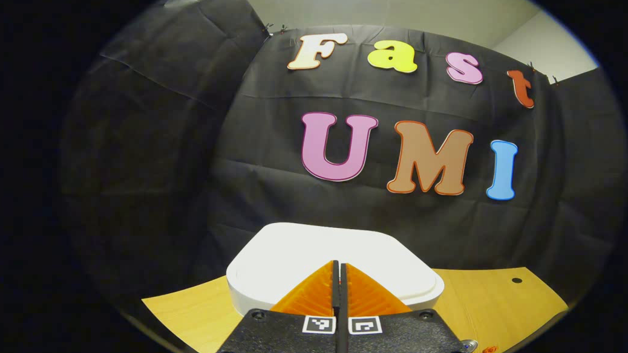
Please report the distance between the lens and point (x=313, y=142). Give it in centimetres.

74.1

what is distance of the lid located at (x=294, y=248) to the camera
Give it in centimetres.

19.2

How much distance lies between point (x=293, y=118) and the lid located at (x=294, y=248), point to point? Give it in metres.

0.679

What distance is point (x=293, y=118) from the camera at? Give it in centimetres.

76.5

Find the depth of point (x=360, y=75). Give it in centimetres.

67.8

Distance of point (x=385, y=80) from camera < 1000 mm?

yes

